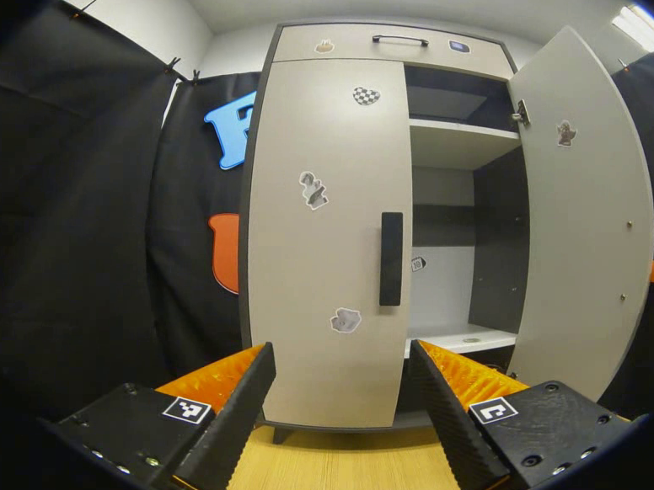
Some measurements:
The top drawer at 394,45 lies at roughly 37.3cm from the camera.
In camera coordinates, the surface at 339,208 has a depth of 38.3cm.
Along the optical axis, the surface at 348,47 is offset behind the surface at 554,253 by 8.0cm.
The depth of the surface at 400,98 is 37.3cm.
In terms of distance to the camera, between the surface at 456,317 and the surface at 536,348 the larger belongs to the surface at 456,317.
